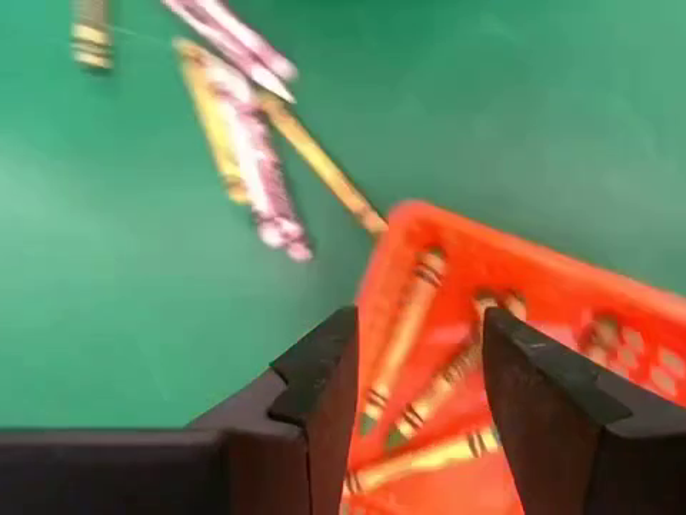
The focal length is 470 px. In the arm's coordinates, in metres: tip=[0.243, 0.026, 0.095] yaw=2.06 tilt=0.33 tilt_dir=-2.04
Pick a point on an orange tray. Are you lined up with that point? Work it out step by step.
Orange tray: pixel (679, 336)
Spot straight below the gripper: (452, 277)
Error right in the image ≈ 0.080 m
Error up in the image ≈ -0.013 m
Image right, in the arm's axes = (cos(yaw), sin(yaw)) = (cos(2.06), sin(2.06)) = (-0.470, 0.883)
Image up, in the arm's axes = (-sin(yaw), cos(yaw)) = (-0.883, -0.470)
Move = error right · image right + error up · image up = 0.080 · (-0.470, 0.883) + (-0.013) · (-0.883, -0.470) = (-0.026, 0.077) m
New position = tip + move = (0.243, 0.026) + (-0.026, 0.077) = (0.217, 0.103) m
Length of the move = √((-0.026)² + 0.077²) = 0.081 m
Lined up (within 0.02 m)? 0.081 ≥ 0.02, so no
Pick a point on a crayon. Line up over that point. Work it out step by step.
Crayon: pixel (432, 265)
Spot straight below the gripper: (452, 277)
Error right in the image ≈ -0.008 m
Error up in the image ≈ 0.006 m
Image right, in the arm's axes = (cos(yaw), sin(yaw)) = (cos(2.06), sin(2.06)) = (-0.470, 0.883)
Image up, in the arm's axes = (-sin(yaw), cos(yaw)) = (-0.883, -0.470)
Move = error right · image right + error up · image up = -0.008 · (-0.470, 0.883) + 0.006 · (-0.883, -0.470) = (-0.002, -0.010) m
New position = tip + move = (0.243, 0.026) + (-0.002, -0.010) = (0.241, 0.016) m
Length of the move = √((-0.002)² + (-0.010)²) = 0.010 m
Lined up to begin with (within 0.02 m)? 0.010 < 0.02, so yes
